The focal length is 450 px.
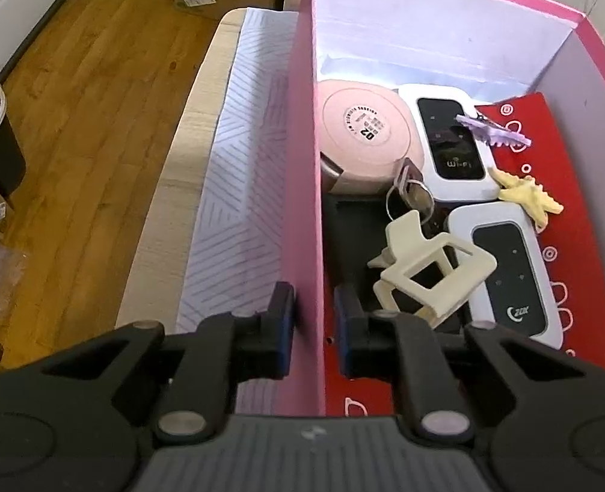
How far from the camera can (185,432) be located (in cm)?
6.1

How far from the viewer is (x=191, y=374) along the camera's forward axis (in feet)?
0.251

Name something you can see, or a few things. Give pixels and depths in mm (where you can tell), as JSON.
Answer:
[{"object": "purple clip", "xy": [497, 130], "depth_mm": 270}, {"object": "round pink case", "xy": [367, 130], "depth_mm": 248}, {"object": "yellow clip", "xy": [530, 196], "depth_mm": 255}, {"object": "pink box", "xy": [304, 154]}]

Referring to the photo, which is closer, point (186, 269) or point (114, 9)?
point (186, 269)

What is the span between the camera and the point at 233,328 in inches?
3.86

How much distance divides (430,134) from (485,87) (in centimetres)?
7.9

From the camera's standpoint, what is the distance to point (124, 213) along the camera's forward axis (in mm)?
1022

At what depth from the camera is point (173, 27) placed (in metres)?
1.320

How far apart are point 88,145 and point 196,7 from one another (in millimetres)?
608

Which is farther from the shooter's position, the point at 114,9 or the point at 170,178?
the point at 114,9

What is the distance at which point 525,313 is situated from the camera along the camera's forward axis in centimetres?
23.1

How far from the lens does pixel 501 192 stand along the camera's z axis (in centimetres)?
25.8

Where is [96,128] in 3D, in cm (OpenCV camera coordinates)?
(-57.0, -30.9, 111.5)

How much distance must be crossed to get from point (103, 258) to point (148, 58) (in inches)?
26.48

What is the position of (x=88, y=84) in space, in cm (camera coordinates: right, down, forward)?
(-64.9, -46.7, 118.0)

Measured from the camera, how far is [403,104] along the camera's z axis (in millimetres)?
267

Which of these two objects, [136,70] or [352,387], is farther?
[136,70]

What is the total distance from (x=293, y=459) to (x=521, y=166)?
0.284 m
